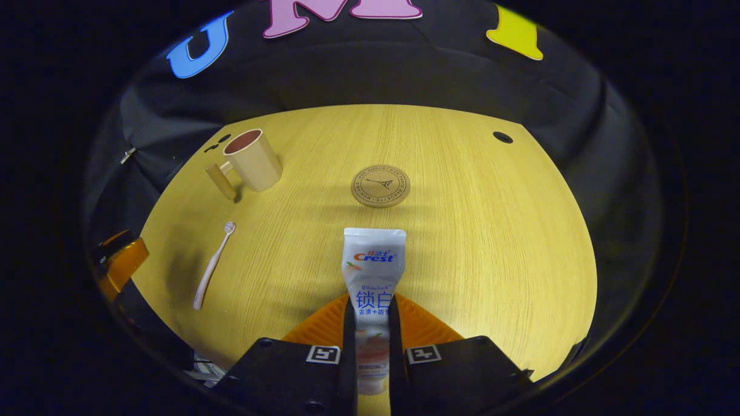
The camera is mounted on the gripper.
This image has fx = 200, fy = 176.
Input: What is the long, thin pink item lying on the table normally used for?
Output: It is a toothbrush, which is normally used for cleaning teeth.
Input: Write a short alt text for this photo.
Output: A robot gripper holds a tube over a wooden table with a few household items on it.
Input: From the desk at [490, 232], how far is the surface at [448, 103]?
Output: About 16.9 inches.
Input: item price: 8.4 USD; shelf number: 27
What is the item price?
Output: The item price is 8.4 USD.
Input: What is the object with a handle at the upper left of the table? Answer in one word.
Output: Mug
